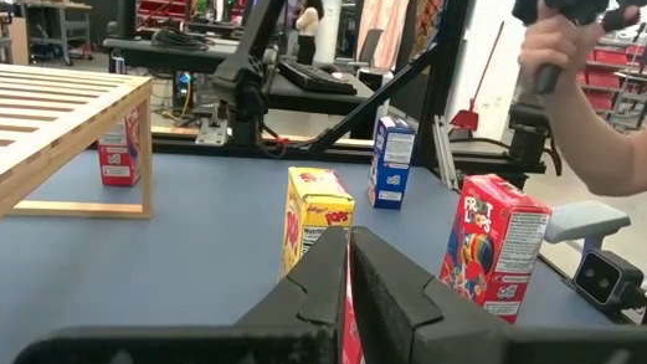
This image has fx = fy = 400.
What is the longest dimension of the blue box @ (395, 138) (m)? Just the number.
0.136
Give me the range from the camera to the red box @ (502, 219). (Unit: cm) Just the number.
34.2
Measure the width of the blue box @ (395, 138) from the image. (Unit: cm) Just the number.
5.4
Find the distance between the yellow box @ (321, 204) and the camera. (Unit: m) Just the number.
0.303
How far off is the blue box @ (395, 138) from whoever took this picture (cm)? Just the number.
57.0
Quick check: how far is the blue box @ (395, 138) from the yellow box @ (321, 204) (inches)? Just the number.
11.8
